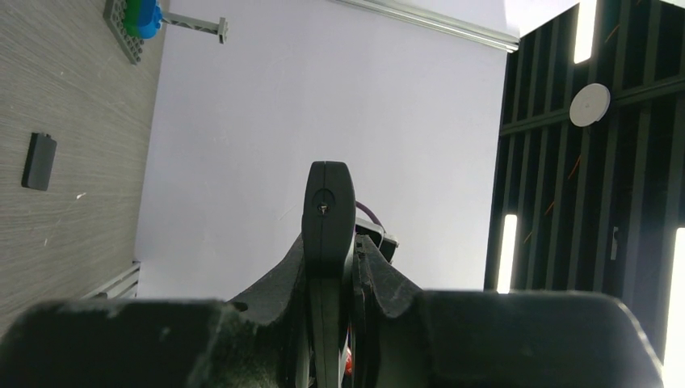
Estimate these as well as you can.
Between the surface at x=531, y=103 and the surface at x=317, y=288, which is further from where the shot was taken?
the surface at x=531, y=103
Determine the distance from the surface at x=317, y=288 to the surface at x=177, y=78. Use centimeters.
roughly 84.0 cm
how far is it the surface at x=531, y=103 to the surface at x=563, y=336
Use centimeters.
roughly 301.2 cm
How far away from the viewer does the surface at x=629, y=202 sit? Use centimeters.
roughly 189.7 cm
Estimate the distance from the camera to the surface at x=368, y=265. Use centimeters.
roughly 10.1 cm
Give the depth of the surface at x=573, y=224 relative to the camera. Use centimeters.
roughly 209.0 cm
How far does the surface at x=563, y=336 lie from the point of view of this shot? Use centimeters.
roughly 3.2 cm
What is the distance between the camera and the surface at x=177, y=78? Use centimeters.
roughly 79.1 cm
